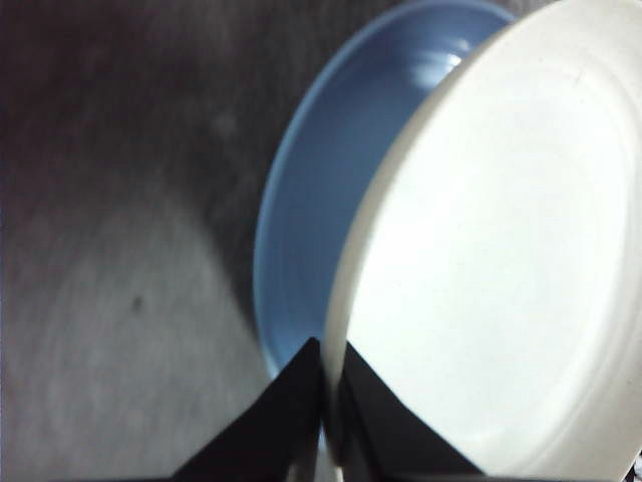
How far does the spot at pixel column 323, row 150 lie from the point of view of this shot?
~7.1 in
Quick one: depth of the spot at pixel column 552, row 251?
~7.2 in
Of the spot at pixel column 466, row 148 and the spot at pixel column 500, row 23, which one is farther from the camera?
The spot at pixel column 500, row 23
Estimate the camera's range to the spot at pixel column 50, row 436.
~6.1 in
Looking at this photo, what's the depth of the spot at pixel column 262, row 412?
~3.4 in
